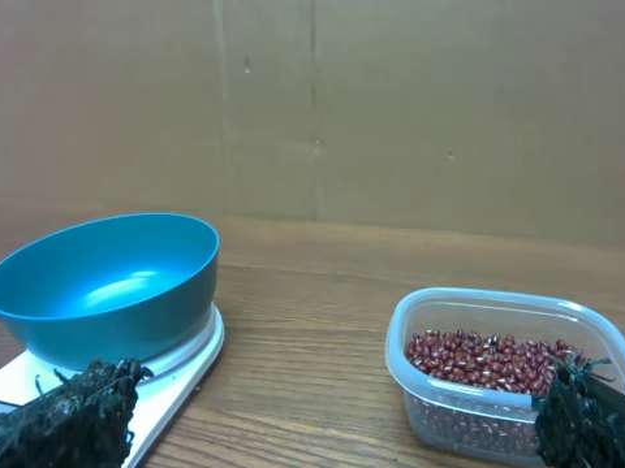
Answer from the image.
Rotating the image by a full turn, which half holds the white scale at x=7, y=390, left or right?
left
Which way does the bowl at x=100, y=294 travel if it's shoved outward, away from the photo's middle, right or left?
left
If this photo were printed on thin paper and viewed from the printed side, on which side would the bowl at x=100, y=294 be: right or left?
left
